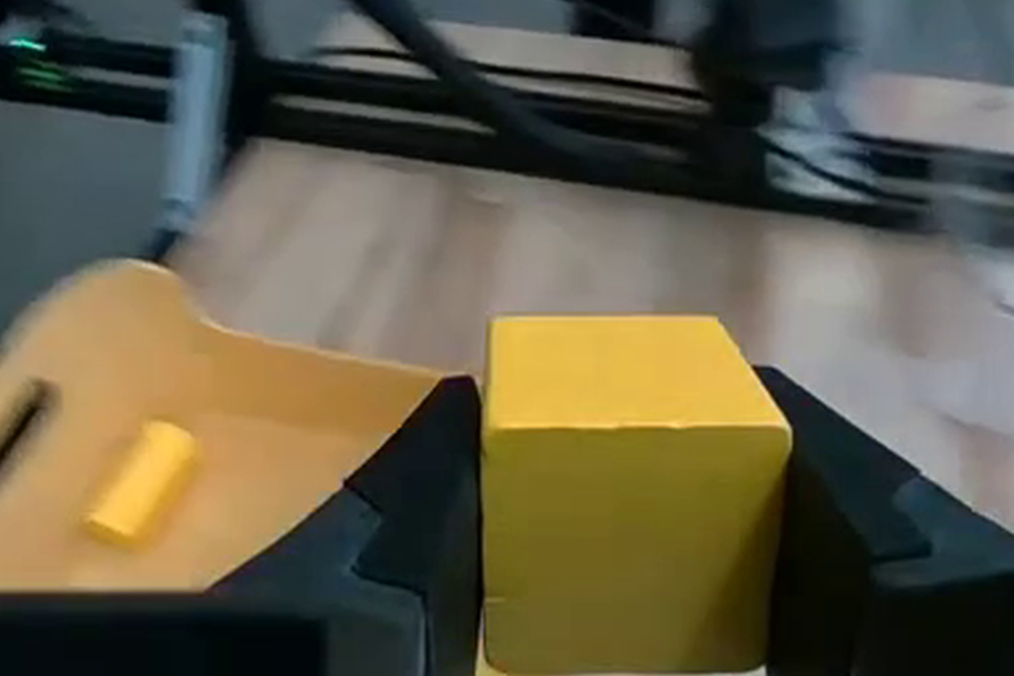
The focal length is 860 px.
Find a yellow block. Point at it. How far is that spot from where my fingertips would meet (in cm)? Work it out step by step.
Where the fingertips would meet: pixel (581, 417), depth ≈ 10.9 cm
Yellow block: pixel (632, 487), depth ≈ 8.3 cm
Ahead = object depth - fingertip depth = 8.3 - 10.9 = -2.6 cm
Right of the fingertips ≈ 0.2 cm
Down from the fingertips ≈ 0.2 cm
Straight-line distance = √(ahead² + right² + down²) = √((-2.6)² + 0.2² + 0.2²) = 2.6 cm
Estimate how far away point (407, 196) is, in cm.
62.1
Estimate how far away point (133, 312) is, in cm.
43.3
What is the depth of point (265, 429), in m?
0.480
